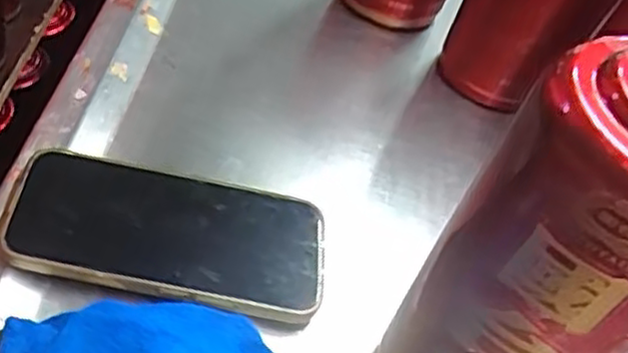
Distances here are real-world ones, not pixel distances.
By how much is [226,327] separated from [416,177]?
18.5cm

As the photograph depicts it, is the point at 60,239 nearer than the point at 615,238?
No

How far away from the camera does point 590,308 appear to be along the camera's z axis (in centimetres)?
23.7

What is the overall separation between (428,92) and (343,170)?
0.11 m

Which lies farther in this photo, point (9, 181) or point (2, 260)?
point (9, 181)

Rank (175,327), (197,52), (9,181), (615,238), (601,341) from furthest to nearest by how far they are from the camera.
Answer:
(197,52)
(9,181)
(175,327)
(601,341)
(615,238)

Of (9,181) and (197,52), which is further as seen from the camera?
(197,52)

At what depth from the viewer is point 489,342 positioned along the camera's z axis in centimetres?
26.8

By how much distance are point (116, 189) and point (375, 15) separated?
252 mm

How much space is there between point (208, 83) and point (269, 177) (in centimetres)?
8.6

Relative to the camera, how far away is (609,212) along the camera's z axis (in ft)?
0.71

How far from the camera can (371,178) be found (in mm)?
442

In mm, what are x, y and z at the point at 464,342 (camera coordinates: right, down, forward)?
(54, 62, 277)

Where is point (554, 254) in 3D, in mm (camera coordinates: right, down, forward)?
(70, 24, 234)

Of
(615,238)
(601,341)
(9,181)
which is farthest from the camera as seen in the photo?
(9,181)

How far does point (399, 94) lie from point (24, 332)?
303 mm

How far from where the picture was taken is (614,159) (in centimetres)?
21.5

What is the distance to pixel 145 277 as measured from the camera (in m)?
0.33

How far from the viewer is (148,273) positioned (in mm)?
331

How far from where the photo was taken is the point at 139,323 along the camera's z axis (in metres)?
0.30

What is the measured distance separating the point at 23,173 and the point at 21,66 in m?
0.37

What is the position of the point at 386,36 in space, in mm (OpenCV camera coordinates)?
(49, -99, 546)

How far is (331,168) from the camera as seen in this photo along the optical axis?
0.44 meters
